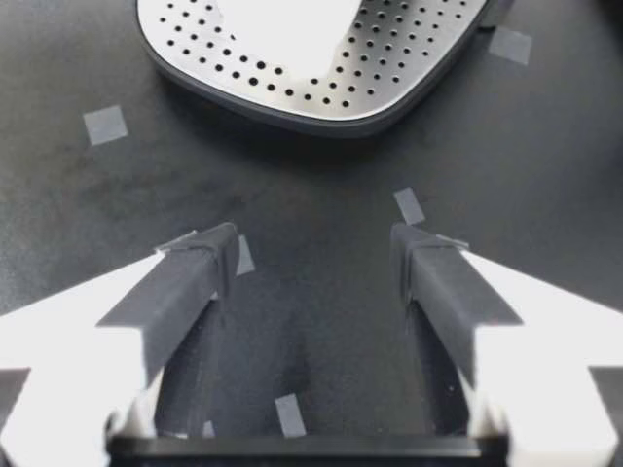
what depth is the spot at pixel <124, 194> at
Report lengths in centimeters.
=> 31.1
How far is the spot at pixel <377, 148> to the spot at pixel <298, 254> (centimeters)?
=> 7.2
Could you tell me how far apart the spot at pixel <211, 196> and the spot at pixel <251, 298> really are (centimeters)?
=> 5.7
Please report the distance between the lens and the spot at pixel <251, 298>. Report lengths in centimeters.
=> 29.9
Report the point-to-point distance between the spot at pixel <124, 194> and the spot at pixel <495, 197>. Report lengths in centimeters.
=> 18.9
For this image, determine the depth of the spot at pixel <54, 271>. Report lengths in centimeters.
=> 29.7
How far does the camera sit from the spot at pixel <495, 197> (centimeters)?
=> 31.9
